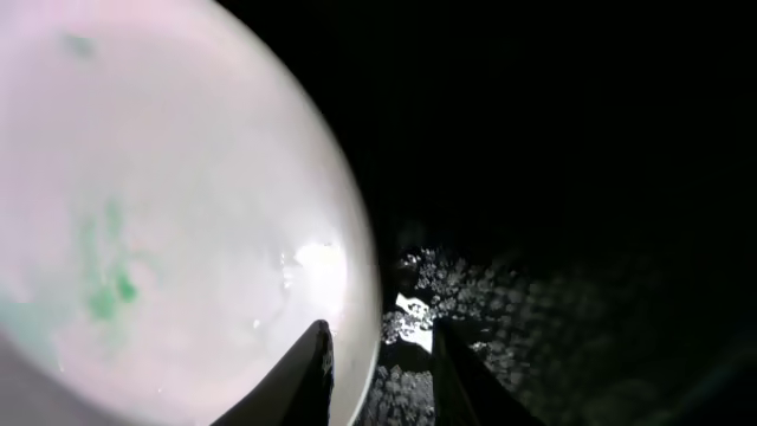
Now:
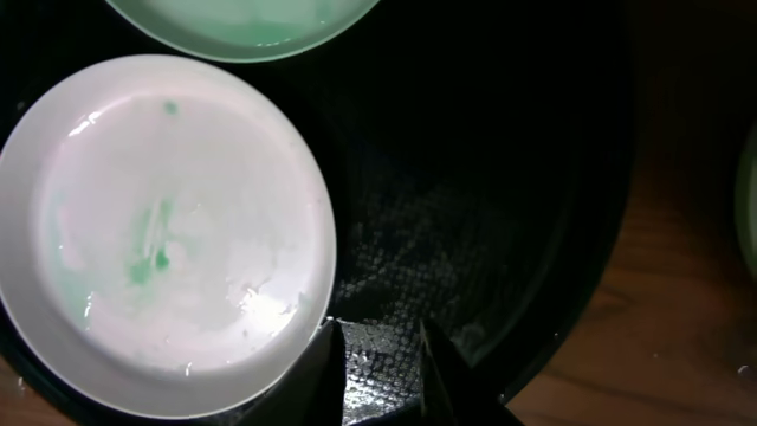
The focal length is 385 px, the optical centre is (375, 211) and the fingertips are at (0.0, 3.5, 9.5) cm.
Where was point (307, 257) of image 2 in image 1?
[334, 281]
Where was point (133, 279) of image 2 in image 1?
[96, 313]
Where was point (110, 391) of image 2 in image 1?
out of view
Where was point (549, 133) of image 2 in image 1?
out of view
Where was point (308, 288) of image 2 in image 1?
[340, 324]
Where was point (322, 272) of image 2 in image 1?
[359, 301]
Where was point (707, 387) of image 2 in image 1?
out of view
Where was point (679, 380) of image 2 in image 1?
out of view
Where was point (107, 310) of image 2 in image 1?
[76, 353]
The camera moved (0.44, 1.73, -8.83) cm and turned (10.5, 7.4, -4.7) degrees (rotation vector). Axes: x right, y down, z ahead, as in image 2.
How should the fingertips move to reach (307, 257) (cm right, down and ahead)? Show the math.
Same point in image 1: (334, 281)
Lens distortion: small
With the camera's turn undone = (334, 281) rotated by (-10.5, -7.4, 4.7) degrees = (270, 354)
Shift in y = 354 - 257 = 97 px
Pixels from centre = 354 - 211 = 143 px
Depth = (focal length * move down - pixels from centre * move ahead) / shift = (385 * 1.73 - 143 * (-8.83)) / 97 = (666.05 - (-1262.69)) / 97 = 1928.74 / 97 = 19.9 cm
Right of the camera = (x - centre x) * depth / focal length = (307 - 375) * 19.9 / 385 = -3.5 cm
Down from the camera = (y - centre y) * depth / focal length = (257 - 211) * 19.9 / 385 = 2.4 cm
Offset = (right, down, depth) - fingertips = (-3.5, 2.4, 19.9) - (0.0, 3.5, 9.5) = (-3.5, -1.1, 10.4) cm
Between the fingers? no
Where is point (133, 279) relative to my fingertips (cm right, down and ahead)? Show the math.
Same point in image 1: (96, 313)
Lens distortion: small
With the camera's turn undone = (96, 313) rotated by (-10.5, -7.4, 4.7) degrees = (-25, 380)
Shift in x = -25 - 133 = -158 px
Pixels from centre = -25 - 375 = -400 px
Depth = (focal length * move right - pixels from centre * move ahead) / shift = (385 * 0.44 - (-400) * (-8.83)) / (-158) = (169.4 - 3532) / (-158) = -3362.6 / (-158) = 21.3 cm
Right of the camera = (x - centre x) * depth / focal length = (133 - 375) * 21.3 / 385 = -13.4 cm
Down from the camera = (y - centre y) * depth / focal length = (279 - 211) * 21.3 / 385 = 3.8 cm
Offset = (right, down, depth) - fingertips = (-13.4, 3.8, 21.3) - (0.0, 3.5, 9.5) = (-13.4, 0.3, 11.8) cm
Between the fingers? no
